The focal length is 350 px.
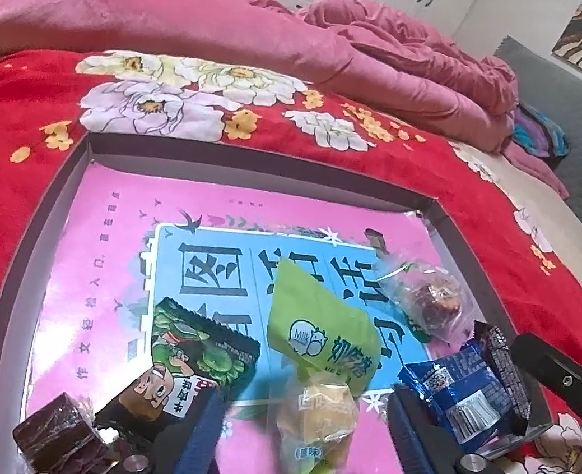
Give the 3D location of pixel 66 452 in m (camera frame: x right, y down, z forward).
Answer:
(-0.077, 0.066, 0.080)

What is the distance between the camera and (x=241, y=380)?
13.8 centimetres

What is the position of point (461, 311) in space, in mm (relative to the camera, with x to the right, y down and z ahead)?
(110, 44, 200)

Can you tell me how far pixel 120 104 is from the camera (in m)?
0.285

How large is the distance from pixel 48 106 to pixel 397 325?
0.360 metres

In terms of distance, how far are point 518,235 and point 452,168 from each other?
13.1 cm

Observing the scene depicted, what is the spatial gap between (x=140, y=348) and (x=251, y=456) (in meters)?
0.070

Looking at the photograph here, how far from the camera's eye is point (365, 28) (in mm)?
704

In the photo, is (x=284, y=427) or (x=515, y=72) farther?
(x=515, y=72)

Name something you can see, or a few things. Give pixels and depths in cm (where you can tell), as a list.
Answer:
- brown cube (55, 435): 8.1 cm
- clear-wrapped sweet (427, 297)
- green milk packet (320, 331): 12.8 cm
- dark cartoon packet (187, 364): 11.9 cm
- blue packet (460, 398): 14.9 cm
- shallow grey box (36, 258): 14.0 cm

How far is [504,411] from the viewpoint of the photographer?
0.150 metres

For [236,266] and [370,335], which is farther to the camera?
[236,266]

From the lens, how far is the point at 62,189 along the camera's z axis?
0.572ft

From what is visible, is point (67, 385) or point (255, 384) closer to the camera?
point (67, 385)

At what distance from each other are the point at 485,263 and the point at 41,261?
0.356 m

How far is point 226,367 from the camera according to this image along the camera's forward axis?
0.131 meters

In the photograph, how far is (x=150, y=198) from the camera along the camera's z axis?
216mm

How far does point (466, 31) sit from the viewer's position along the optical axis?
7.208 ft
